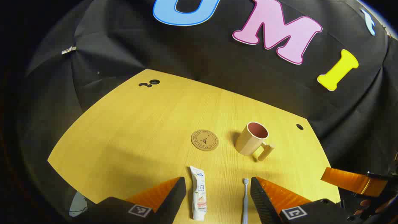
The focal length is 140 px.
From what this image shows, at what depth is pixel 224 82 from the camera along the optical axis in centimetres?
72.1

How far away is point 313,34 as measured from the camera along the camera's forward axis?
339 mm

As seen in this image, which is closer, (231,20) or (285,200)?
(285,200)

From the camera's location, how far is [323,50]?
0.358 metres

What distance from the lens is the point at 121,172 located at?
276mm

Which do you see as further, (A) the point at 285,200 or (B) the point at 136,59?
(B) the point at 136,59

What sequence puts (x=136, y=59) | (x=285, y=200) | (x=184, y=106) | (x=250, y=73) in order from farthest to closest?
(x=136, y=59) → (x=250, y=73) → (x=184, y=106) → (x=285, y=200)

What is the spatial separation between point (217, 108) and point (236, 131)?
0.520 ft

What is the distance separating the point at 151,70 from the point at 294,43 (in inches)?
31.15

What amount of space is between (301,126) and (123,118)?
2.936 feet

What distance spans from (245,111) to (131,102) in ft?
1.666

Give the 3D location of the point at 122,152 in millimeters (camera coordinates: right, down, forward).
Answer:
(-219, 121, 325)

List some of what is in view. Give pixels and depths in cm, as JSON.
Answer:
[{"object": "toothpaste", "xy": [199, 193], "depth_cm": 24.6}]

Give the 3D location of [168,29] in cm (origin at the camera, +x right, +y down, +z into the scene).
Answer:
(-16.6, -44.9, 53.5)

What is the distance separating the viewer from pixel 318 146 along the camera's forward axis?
50.5cm

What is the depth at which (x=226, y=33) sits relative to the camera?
1.635 feet

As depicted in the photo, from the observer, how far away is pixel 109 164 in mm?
280

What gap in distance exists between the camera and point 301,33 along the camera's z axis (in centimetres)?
36.8
